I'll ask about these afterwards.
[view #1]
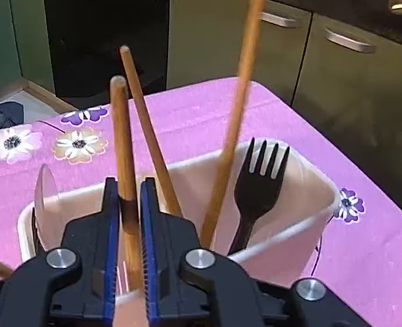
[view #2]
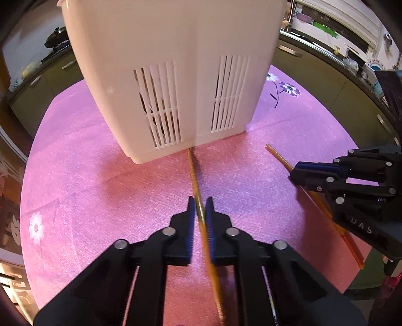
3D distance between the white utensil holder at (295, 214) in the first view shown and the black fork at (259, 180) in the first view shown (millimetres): 29
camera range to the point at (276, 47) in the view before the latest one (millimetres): 844
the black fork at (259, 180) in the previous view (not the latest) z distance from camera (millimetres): 198
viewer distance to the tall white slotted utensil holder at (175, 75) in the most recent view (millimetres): 91
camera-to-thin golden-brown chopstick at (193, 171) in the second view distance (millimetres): 146
